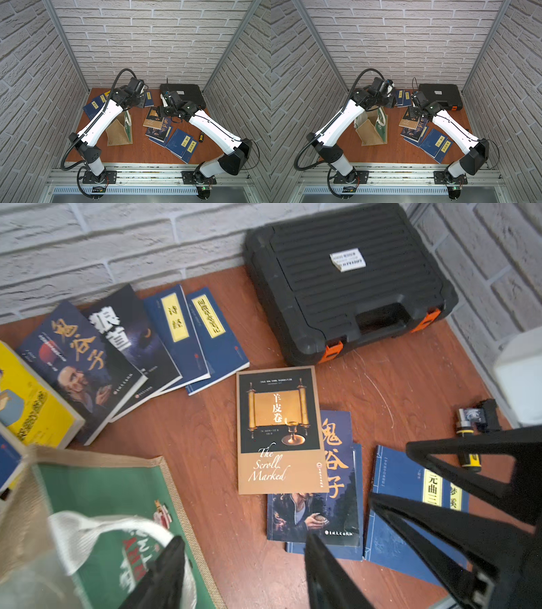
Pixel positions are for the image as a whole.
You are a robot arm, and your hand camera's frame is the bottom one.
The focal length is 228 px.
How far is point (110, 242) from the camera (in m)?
0.371
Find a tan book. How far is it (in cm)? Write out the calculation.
Pixel: (280, 431)
Edge pixels: (236, 433), (321, 429)
Apparent size = √((321 - 236)² + (433 - 429)²) = 85 px
Real size ≈ 14.7 cm
Distance = focal length · real size / apparent size = 228 · 14.7 / 85 = 39.4 cm
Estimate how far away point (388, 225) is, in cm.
46.7
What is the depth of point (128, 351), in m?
0.406
